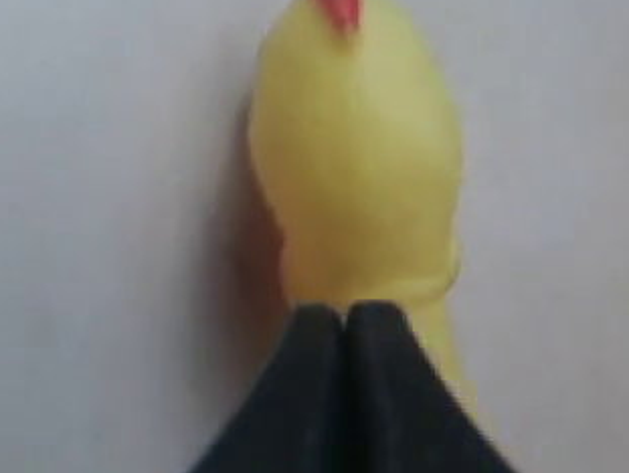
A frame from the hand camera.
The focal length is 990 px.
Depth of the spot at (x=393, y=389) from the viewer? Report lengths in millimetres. 96 millimetres
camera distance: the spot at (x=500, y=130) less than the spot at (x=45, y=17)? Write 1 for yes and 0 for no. 0
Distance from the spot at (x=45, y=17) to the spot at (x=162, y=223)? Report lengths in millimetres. 47 millimetres
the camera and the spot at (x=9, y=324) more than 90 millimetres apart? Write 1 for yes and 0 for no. 1
